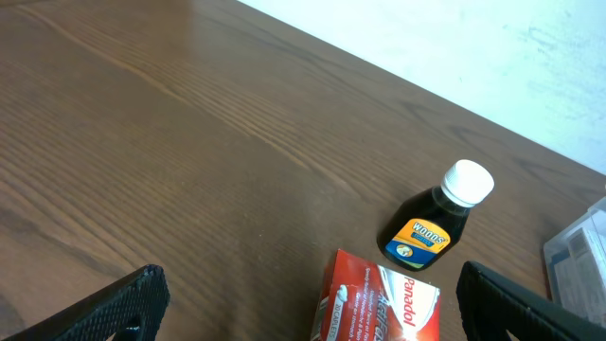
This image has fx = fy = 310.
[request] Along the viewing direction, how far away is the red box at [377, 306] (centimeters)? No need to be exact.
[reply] Estimated at 21 cm.
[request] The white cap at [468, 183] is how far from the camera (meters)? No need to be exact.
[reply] Its depth is about 0.21 m.
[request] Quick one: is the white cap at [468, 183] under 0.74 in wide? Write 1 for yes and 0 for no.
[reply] 0
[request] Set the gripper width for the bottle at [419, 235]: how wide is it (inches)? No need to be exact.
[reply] About 2 in, judging by the image.
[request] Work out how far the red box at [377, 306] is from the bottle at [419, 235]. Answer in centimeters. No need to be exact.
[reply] About 7 cm.
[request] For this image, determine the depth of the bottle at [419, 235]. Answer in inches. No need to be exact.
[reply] Approximately 10 in.
